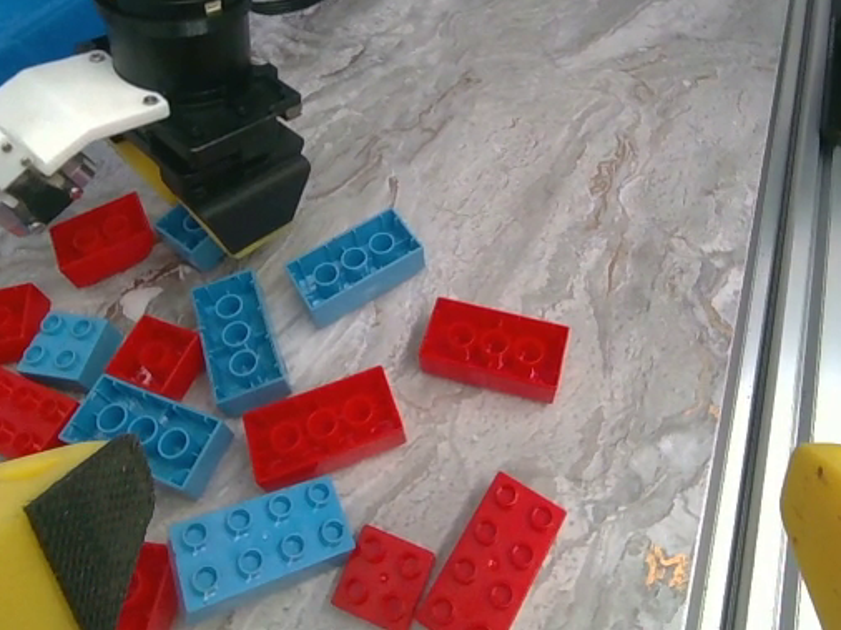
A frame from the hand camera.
Prompt: Is the gripper located right or left of the red lego near (306,434) in the camera view?
Response: right

Prompt: Compared with the blue brick near (240,551), which side is the marble near (536,68) on in the image, left or right?
Response: right

Prompt: Determine whether the gripper fingers lie to the left or right of the blue lego near (378,255) in image coordinates.
Response: right

Prompt: which way vertically in the image should the gripper go to back away from the blue brick near (240,551), down or up?
Response: up

Prompt: From the camera's viewpoint, does the marble near (536,68) sit closer or farther than the red lego near (306,434)?
Response: farther

Prompt: Assuming the marble near (536,68) stays put, should the blue lego near (378,255) be carried down or up in the picture to reach it?
Response: up

Prompt: vertically in the picture, does the red lego near (306,434) go down or up to reach the marble near (536,68)?
Response: up

